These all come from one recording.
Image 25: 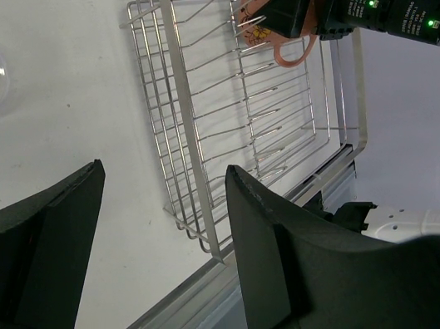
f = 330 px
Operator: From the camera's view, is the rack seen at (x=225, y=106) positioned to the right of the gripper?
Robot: Yes
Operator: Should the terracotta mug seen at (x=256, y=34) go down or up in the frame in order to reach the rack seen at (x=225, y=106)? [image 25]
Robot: Down
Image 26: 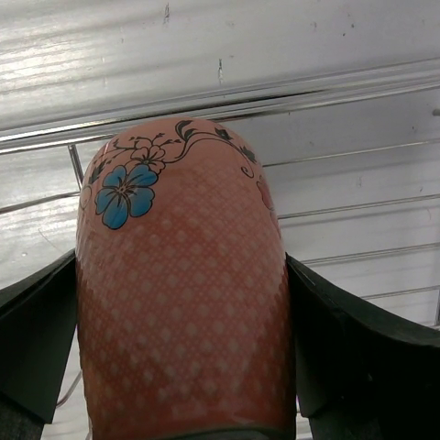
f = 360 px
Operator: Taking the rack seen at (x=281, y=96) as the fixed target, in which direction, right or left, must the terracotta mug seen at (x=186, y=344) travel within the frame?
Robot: Right
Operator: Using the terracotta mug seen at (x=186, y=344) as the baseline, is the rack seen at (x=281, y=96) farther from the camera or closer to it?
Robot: Farther
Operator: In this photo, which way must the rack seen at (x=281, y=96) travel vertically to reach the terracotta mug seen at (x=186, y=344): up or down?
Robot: Down
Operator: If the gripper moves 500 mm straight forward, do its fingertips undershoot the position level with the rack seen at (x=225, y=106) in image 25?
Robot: No
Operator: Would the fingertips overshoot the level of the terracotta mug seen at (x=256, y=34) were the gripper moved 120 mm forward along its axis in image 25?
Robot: No
